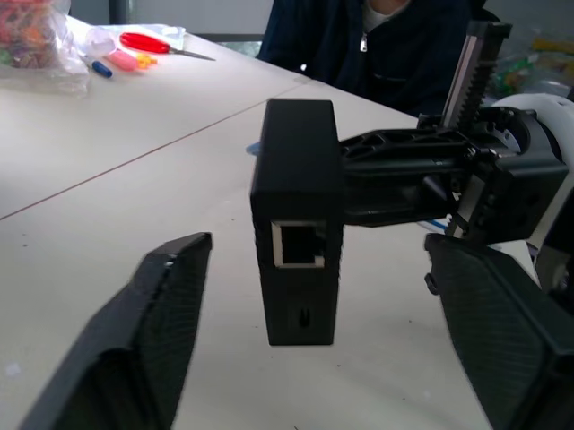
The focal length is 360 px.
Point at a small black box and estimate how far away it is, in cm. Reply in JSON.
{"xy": [298, 190], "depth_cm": 8.3}
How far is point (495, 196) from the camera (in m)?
0.118
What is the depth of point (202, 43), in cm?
78.3
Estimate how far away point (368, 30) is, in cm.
75.9
